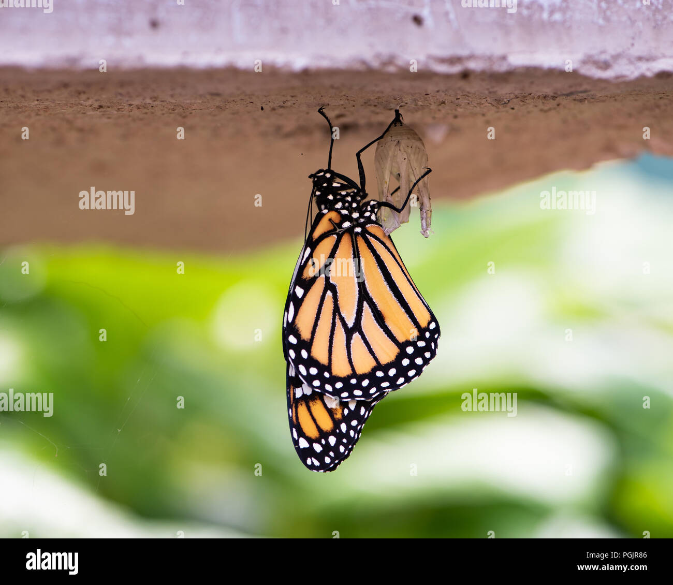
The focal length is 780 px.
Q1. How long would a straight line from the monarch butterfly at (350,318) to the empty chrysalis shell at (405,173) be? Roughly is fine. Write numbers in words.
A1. three centimetres

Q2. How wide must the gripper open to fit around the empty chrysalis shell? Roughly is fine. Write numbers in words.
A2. one centimetre

